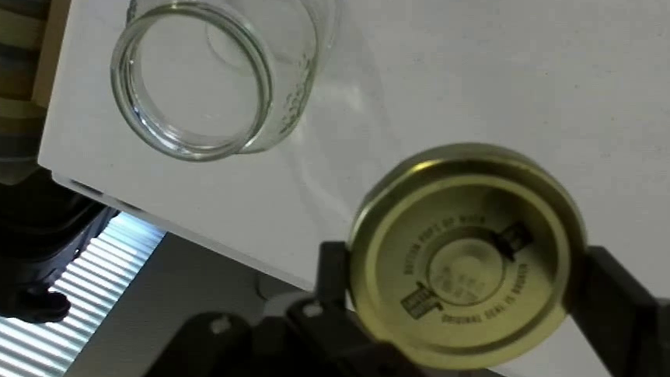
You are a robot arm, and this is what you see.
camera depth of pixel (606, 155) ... 0.382m
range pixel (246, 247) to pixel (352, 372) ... 0.374m
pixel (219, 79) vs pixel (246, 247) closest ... Pixel (219, 79)
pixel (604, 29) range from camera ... 0.346m
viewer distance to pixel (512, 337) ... 0.155m
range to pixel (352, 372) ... 0.092m
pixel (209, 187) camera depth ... 0.437m
